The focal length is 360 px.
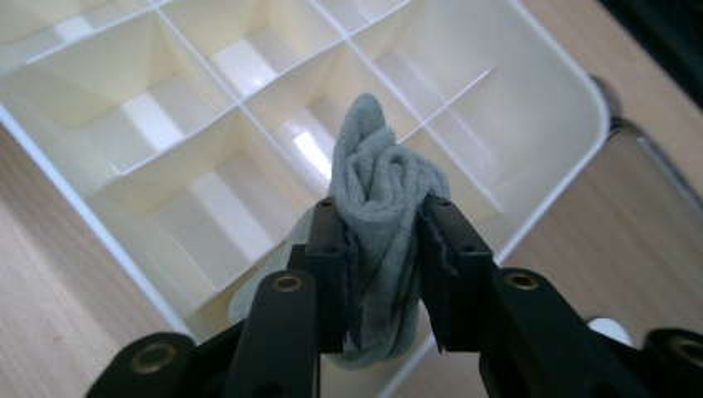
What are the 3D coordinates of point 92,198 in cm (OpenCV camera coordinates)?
(-9.2, 0.0, 12.7)

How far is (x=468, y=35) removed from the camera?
19.7cm

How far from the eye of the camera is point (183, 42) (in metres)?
0.157

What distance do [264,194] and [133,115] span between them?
0.262 ft

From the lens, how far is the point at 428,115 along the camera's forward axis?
0.227 m

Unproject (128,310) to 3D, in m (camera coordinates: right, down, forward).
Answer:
(-0.103, 0.052, 0.166)

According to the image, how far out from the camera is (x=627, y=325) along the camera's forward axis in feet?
0.736

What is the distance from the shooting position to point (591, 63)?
0.924 ft

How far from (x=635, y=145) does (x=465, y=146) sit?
0.146m

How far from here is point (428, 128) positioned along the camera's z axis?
0.573ft

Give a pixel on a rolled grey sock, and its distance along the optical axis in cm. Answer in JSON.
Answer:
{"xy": [377, 191], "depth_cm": 9.6}

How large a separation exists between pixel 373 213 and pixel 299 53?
16.1cm

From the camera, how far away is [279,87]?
0.173 metres

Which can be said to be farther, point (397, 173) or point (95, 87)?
point (95, 87)

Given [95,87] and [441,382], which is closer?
[95,87]

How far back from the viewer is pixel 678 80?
30.8 cm

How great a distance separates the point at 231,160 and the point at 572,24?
0.289 metres

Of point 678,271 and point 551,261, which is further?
point 678,271

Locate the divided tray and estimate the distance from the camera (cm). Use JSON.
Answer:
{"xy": [531, 75], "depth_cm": 18.4}
